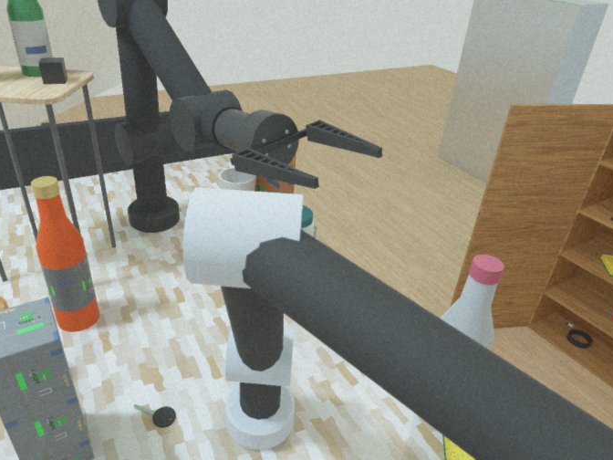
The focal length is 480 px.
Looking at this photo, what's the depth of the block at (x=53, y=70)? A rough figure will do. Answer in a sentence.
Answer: The range from the camera to the block at (x=53, y=70) is 63 cm.
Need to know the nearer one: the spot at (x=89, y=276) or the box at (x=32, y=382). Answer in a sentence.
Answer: Weighing the spot at (x=89, y=276) against the box at (x=32, y=382) for camera distance, the nearer is the box at (x=32, y=382).
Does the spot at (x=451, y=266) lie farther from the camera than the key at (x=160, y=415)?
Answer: Yes.
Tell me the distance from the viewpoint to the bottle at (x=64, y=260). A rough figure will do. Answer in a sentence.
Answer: From the viewpoint of this photo, the bottle at (x=64, y=260) is 62 cm away.
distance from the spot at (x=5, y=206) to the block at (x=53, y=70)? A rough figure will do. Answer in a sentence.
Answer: The spot at (x=5, y=206) and the block at (x=53, y=70) are 46 cm apart.
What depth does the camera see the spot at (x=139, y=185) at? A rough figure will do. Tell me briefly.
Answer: The spot at (x=139, y=185) is at a depth of 88 cm.
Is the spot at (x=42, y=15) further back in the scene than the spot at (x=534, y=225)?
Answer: No.
